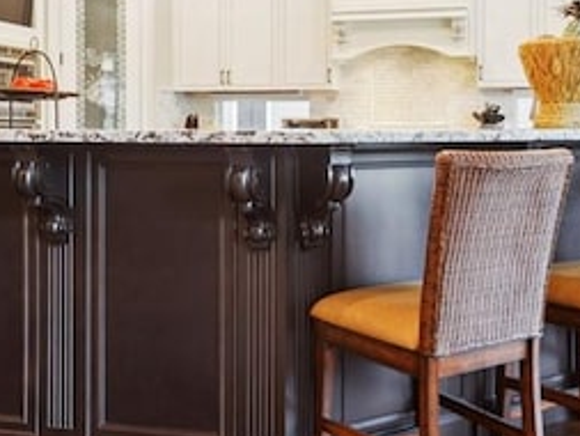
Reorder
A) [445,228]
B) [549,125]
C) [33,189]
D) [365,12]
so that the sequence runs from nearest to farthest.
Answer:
1. [445,228]
2. [33,189]
3. [549,125]
4. [365,12]

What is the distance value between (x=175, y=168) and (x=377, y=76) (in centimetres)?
376

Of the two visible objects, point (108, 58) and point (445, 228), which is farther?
point (108, 58)

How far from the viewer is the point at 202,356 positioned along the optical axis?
229cm

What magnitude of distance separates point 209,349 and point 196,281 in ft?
0.64

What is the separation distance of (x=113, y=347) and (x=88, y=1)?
3.80 meters

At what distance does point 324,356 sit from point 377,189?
51cm

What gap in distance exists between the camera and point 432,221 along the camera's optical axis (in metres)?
1.78

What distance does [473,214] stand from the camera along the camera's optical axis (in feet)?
5.84

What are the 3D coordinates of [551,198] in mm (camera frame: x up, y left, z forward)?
(49, -645, 1893)

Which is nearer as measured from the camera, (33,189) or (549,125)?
(33,189)

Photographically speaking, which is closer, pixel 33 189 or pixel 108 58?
pixel 33 189

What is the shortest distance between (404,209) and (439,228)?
0.61 m

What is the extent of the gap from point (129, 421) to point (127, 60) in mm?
3805

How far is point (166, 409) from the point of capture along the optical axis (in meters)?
2.34

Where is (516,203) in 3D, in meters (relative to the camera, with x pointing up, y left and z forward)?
(0.04, -0.54, 1.83)

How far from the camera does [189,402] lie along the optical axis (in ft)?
7.59

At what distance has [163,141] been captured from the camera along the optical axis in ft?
7.00

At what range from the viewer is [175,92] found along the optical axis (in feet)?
19.9

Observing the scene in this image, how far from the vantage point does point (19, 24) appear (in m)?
5.17

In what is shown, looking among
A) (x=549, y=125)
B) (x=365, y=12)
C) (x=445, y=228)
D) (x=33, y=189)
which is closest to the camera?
(x=445, y=228)

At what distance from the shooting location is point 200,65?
5.91 meters

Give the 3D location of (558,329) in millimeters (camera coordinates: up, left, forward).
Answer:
(-390, -957, 2780)
